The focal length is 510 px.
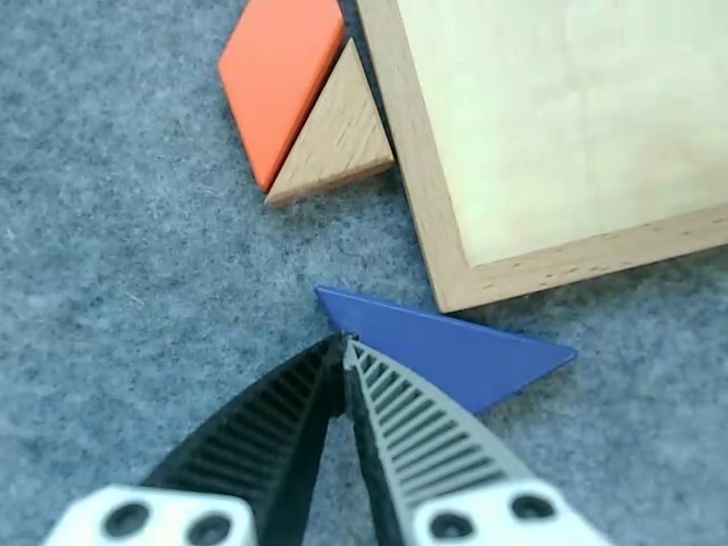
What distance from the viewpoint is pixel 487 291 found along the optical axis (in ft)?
0.400

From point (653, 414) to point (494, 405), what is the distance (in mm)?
42

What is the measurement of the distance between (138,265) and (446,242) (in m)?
0.081

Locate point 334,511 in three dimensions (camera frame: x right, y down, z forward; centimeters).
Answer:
(-0.7, 5.8, 12.7)

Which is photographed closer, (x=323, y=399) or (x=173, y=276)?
(x=323, y=399)

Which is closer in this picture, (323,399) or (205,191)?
(323,399)

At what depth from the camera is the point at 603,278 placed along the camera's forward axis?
130 millimetres

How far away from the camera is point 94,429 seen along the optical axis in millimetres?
133

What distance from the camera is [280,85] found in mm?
129

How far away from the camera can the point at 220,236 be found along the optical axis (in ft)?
0.445

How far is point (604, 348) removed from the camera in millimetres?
129

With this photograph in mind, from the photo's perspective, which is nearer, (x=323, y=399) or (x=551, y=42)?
(x=323, y=399)

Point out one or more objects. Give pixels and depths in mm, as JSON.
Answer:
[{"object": "blue triangle", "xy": [455, 354], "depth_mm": 121}, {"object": "orange parallelogram", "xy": [279, 68], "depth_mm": 129}]

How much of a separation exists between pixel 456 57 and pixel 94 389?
0.127 m

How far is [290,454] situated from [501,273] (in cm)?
6.4

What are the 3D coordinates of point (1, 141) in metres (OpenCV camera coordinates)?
(-0.099, -0.036, 0.141)

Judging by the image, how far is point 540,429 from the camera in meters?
0.128

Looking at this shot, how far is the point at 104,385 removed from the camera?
13.4 centimetres
